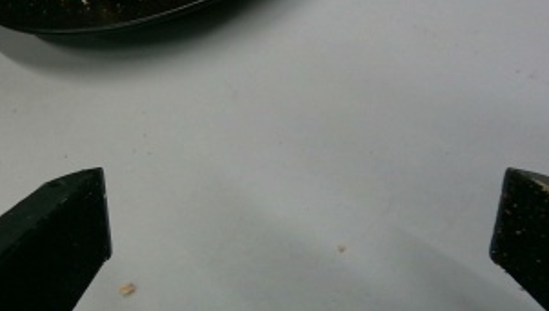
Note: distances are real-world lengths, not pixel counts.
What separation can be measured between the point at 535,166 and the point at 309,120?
7.8 cm

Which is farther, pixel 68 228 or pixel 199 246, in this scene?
pixel 199 246

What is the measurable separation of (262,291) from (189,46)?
4.80 inches

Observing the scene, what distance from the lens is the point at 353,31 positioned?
0.18 metres

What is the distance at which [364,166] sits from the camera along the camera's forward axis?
0.14 metres

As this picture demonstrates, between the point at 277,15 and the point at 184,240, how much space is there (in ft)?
0.39

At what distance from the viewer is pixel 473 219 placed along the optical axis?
4.92 inches

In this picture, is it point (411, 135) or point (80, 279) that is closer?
point (80, 279)

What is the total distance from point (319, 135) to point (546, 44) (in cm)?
10.3

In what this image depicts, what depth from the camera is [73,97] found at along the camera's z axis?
6.97 inches

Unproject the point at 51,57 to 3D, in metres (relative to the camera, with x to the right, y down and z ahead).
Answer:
(-0.114, -0.050, 0.196)

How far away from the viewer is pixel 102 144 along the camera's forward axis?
0.16 metres

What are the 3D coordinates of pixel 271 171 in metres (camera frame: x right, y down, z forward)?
(-0.001, 0.006, 0.143)

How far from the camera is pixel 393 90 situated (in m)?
0.16

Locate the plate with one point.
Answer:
(151,2)

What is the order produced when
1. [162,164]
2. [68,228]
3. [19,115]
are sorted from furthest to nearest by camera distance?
1. [19,115]
2. [162,164]
3. [68,228]

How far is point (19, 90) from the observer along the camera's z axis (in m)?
0.18

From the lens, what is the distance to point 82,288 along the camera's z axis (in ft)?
0.26
